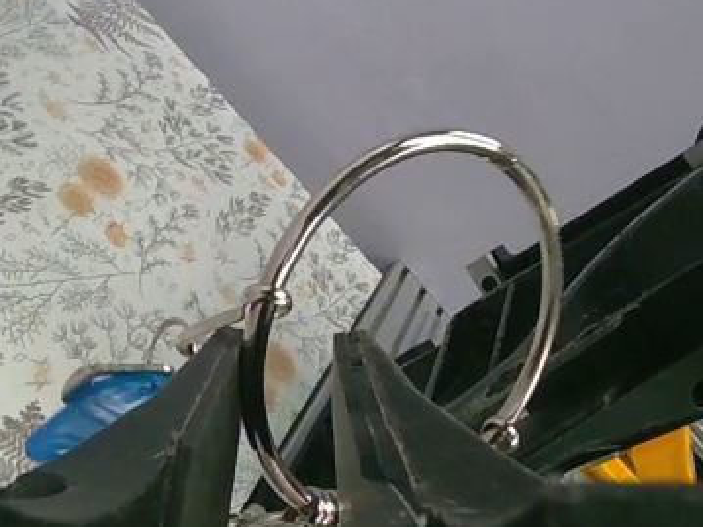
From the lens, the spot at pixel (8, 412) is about 41.9 centimeters away.
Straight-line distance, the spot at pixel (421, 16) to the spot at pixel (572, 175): 22.0 centimeters.
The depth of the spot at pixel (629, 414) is 20.4 centimeters.
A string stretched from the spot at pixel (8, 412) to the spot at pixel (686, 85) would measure 63.6 centimeters.
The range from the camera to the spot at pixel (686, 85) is 71.9 centimeters.
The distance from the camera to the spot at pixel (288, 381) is 61.7 centimeters.
